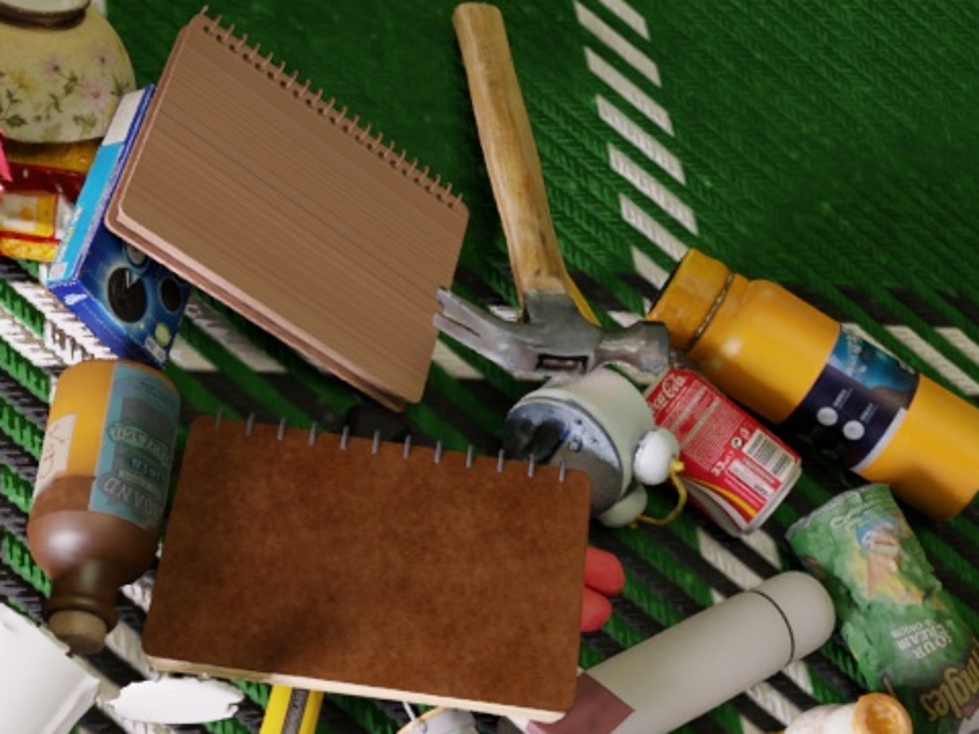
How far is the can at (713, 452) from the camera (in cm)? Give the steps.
Edges: (647, 390), (778, 506)
True size across the line of sight ≈ 10.7 cm
Size in pixels = √((778 − 647)² + (506 − 390)²) = 175 px
Focal length ≈ 1880 px
Depth = focal length × true size / size in pixels = 1880 × 10.7 / 175 = 114.9 cm
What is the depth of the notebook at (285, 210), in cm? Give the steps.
Edges: (136, 133), (436, 333)
True size across the line of sight ≈ 21.2 cm
Size in pixels = √((436 − 136)² + (333 − 133)²) = 361 px
Depth = focal length × true size / size in pixels = 1880 × 21.2 / 361 = 110.4 cm
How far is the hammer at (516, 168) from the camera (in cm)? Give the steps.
Edges: (459, 4), (659, 377)
True size across the line of sight ≈ 26.4 cm
Size in pixels = √((659 − 459)² + (377 − 4)²) = 423 px
Depth = focal length × true size / size in pixels = 1880 × 26.4 / 423 = 117.3 cm
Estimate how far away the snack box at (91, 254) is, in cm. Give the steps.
Edges: (147, 88), (64, 305)
True size across the line of sight ≈ 13.2 cm
Size in pixels = √((147 − 64)² + (305 − 88)²) = 232 px
Depth = focal length × true size / size in pixels = 1880 × 13.2 / 232 = 107.0 cm
